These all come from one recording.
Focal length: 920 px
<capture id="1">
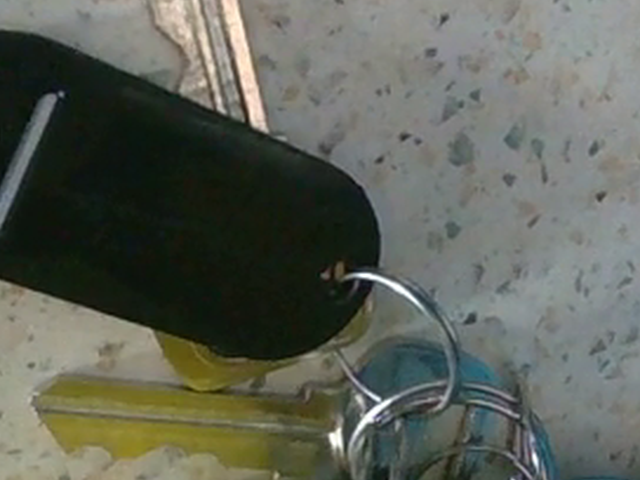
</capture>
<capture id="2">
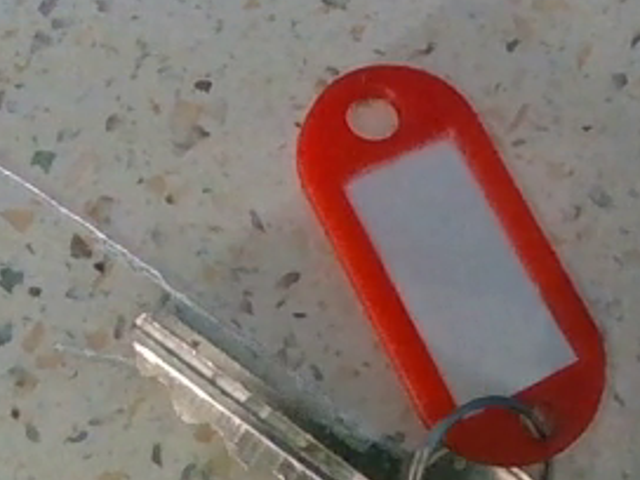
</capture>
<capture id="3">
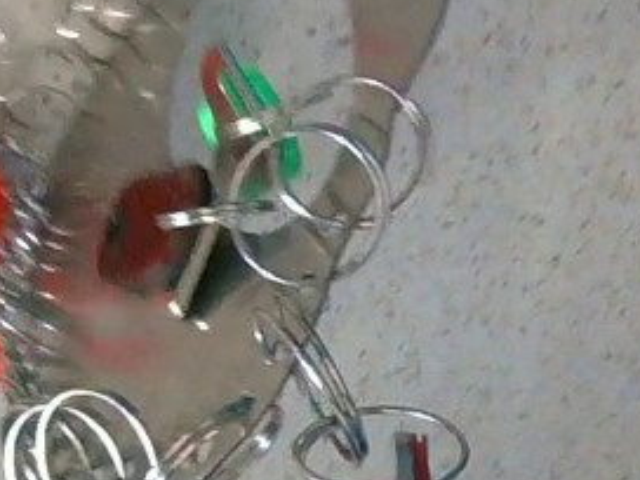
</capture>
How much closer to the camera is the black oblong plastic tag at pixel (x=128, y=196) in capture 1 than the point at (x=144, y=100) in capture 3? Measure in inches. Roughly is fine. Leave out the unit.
7

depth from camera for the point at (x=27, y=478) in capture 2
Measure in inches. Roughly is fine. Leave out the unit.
4

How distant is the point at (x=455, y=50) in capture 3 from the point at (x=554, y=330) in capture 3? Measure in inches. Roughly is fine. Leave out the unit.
5

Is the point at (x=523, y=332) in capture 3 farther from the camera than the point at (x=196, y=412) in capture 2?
Yes.

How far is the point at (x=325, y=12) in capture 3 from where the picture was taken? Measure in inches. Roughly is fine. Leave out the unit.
12

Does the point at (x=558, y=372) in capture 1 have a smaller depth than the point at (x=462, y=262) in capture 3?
Yes.

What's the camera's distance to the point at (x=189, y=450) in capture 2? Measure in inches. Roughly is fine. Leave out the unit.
4

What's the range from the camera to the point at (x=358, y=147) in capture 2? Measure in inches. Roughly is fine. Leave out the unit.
4

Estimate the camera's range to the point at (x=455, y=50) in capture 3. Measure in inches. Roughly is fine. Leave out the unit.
12

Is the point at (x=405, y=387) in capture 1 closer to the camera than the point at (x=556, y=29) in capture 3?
Yes.

